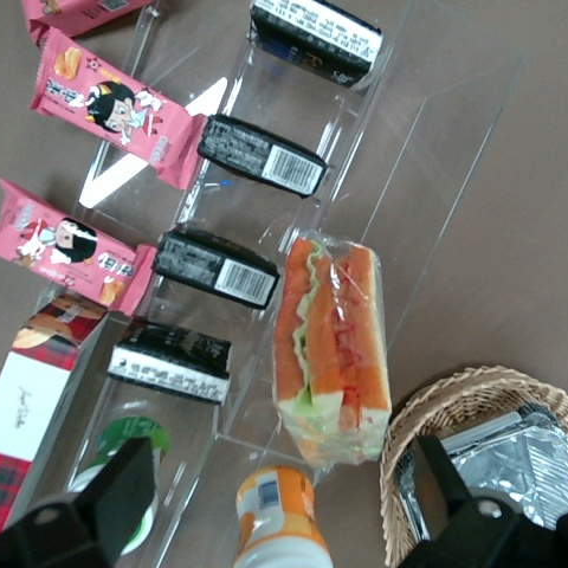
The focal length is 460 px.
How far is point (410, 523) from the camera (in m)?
0.421
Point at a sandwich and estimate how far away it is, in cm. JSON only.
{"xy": [331, 344], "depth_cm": 19.8}
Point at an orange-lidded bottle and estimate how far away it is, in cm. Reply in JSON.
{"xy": [279, 511], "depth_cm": 25.6}
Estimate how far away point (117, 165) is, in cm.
38.2
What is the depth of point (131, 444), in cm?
13.1
